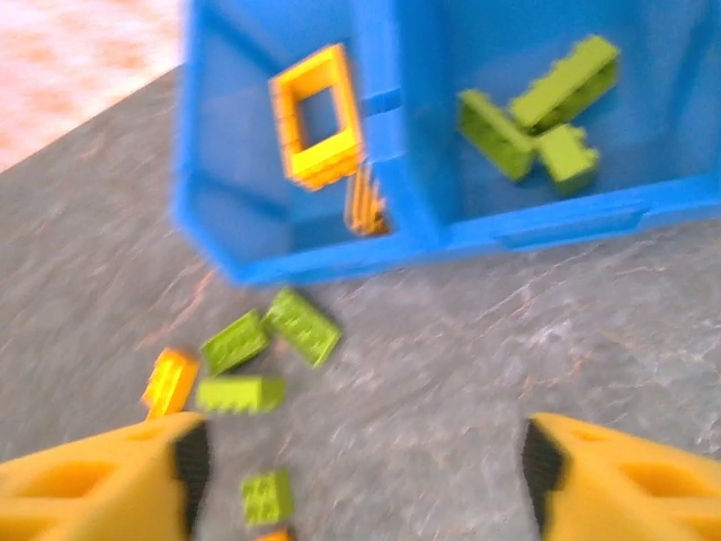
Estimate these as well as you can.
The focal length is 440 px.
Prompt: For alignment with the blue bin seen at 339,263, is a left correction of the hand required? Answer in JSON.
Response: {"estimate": true}

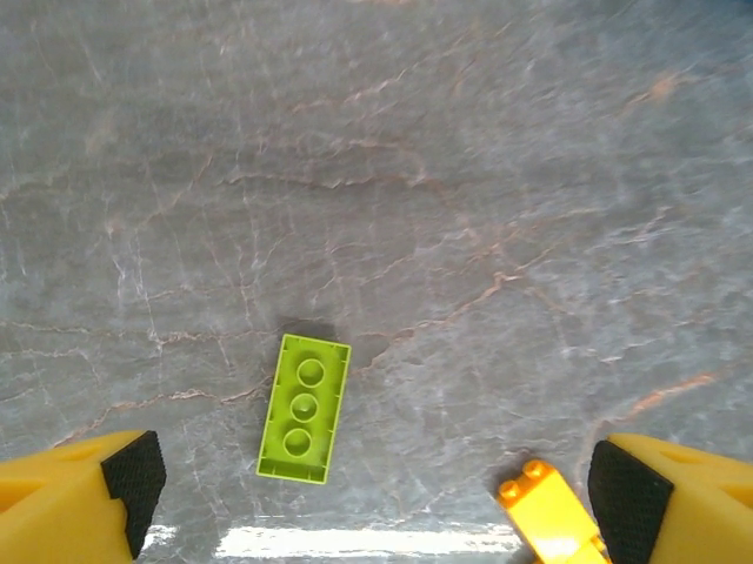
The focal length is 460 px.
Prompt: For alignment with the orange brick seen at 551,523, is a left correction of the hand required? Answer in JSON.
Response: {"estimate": false}

